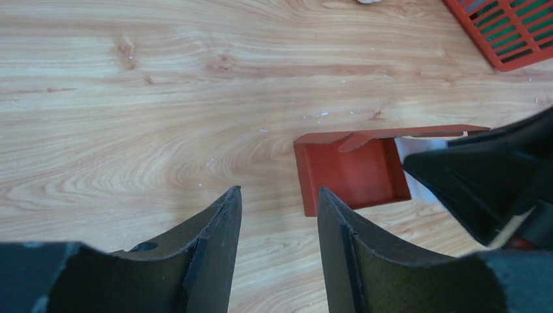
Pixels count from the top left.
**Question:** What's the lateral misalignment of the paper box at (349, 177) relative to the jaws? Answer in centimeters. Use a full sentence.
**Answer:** Laterally, the paper box at (349, 177) lies away from the gripper tips by 7.8cm to the right.

